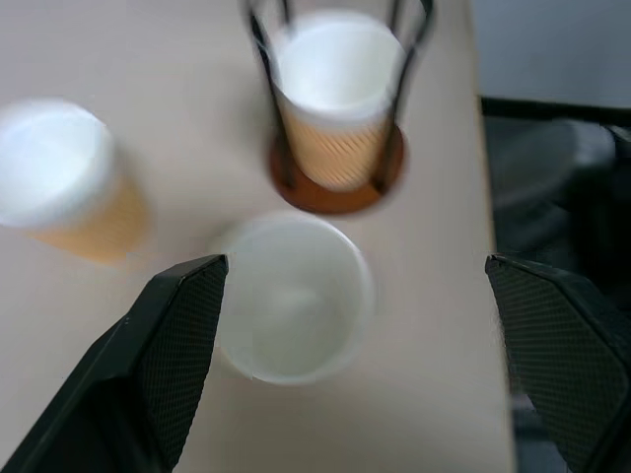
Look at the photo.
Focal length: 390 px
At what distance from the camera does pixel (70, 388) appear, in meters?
Approximately 0.058 m
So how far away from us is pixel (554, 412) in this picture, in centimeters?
Approximately 7.5 cm
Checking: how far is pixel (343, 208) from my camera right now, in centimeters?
Approximately 27.3 cm
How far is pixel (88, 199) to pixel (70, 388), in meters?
Approximately 0.171 m
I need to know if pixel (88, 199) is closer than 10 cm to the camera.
No
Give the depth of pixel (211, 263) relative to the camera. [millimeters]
Approximately 94 mm
